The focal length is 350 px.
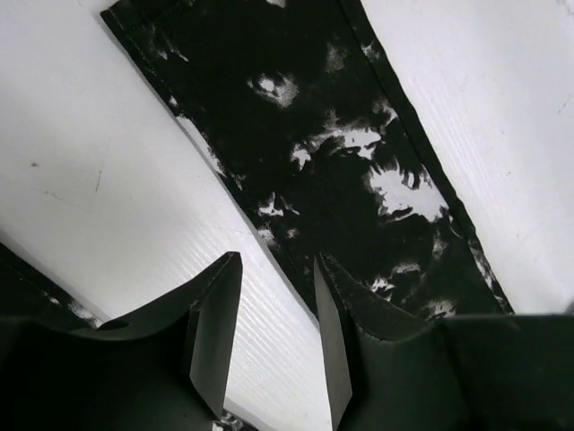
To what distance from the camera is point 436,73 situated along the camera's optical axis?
0.273 meters

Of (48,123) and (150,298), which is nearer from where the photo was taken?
(48,123)

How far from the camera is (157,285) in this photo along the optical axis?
21.5 centimetres

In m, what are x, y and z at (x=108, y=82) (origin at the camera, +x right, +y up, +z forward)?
(-0.100, 0.077, 0.192)

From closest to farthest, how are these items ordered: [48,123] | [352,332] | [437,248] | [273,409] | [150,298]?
[352,332] < [48,123] < [150,298] < [273,409] < [437,248]

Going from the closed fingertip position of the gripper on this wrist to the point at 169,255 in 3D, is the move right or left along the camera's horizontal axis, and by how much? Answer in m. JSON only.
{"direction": "left", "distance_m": 0.068}

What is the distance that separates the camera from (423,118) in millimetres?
274

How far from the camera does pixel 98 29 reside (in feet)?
0.614

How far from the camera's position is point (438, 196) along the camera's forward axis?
289mm

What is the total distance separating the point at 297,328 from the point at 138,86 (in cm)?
18.9

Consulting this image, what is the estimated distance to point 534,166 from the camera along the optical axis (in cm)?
33.0

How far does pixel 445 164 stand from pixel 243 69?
179mm

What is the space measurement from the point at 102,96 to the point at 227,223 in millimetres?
101

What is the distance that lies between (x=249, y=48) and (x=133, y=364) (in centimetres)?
21.0

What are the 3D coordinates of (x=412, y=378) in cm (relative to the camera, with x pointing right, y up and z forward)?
(1.5, -1.9, 4.2)

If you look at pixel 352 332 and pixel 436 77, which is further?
pixel 436 77

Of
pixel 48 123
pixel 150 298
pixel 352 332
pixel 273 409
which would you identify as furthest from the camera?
pixel 273 409

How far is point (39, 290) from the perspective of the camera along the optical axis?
0.631 feet

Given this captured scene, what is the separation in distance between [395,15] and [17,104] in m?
0.246

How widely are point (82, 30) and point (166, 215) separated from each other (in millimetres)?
108

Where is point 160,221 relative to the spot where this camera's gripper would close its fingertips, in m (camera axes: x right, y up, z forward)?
(-0.072, 0.016, 0.062)

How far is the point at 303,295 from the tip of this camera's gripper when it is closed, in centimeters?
11.3

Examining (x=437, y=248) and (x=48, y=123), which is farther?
(x=437, y=248)

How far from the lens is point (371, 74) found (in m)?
0.251

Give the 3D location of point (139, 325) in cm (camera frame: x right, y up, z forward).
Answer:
(-3.1, -2.2, 7.2)

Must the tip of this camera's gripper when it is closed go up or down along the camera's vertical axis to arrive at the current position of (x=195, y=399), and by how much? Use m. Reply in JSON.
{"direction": "down", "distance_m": 0.025}

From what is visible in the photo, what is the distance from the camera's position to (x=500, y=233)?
0.325m
